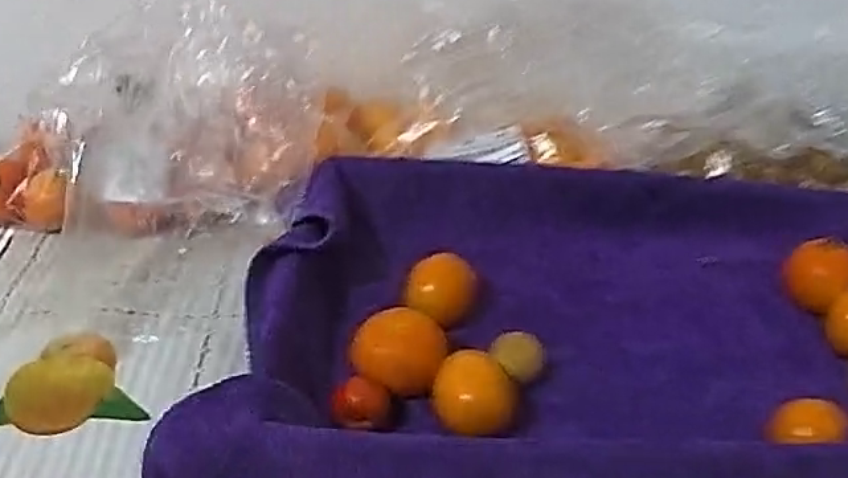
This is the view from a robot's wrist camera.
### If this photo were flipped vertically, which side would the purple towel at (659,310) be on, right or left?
right

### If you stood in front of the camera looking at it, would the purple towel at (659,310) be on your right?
no

